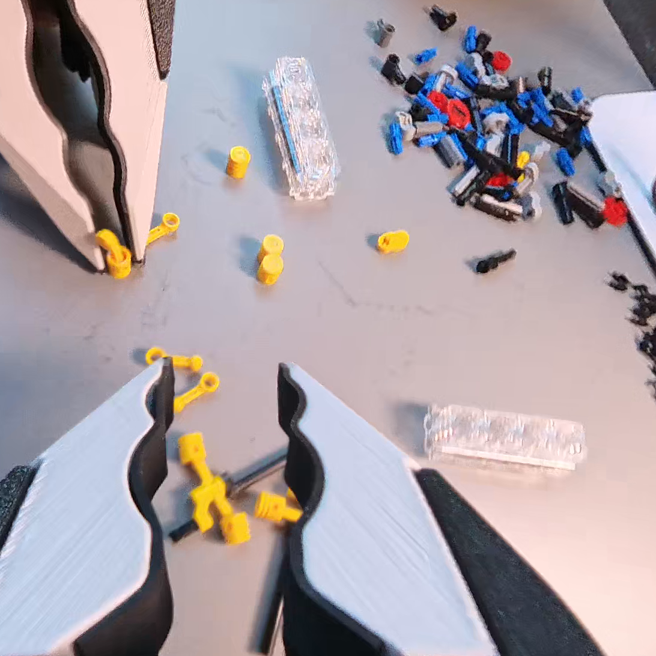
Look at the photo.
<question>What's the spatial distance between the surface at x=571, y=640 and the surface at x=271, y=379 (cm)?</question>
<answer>15.4cm.</answer>
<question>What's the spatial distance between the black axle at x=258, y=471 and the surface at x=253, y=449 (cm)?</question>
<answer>1.1cm.</answer>
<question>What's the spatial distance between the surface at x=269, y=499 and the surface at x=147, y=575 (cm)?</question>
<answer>11.6cm.</answer>
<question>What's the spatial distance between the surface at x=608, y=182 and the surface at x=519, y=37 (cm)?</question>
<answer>11.3cm.</answer>
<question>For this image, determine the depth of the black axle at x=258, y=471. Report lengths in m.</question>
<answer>0.182m.</answer>
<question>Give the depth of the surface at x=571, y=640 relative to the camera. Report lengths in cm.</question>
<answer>6.6cm.</answer>
